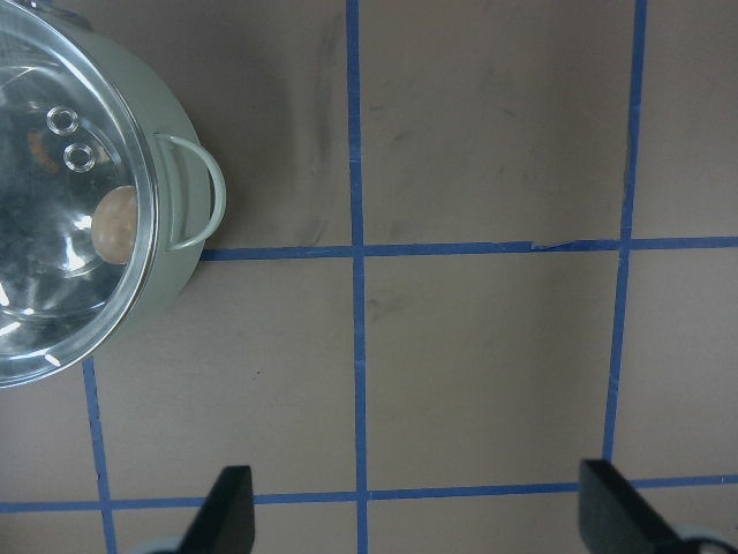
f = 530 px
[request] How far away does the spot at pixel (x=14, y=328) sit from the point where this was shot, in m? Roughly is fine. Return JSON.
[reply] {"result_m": 0.38}
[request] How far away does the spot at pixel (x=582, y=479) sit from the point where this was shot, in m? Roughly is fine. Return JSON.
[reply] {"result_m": 0.14}
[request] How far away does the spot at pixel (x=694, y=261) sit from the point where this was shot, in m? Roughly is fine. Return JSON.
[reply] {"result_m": 0.48}
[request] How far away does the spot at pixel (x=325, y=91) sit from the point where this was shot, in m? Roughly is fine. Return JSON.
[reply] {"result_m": 0.44}
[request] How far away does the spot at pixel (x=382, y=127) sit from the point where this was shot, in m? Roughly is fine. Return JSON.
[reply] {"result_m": 0.45}
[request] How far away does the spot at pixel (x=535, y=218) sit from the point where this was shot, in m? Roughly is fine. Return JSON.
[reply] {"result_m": 0.47}
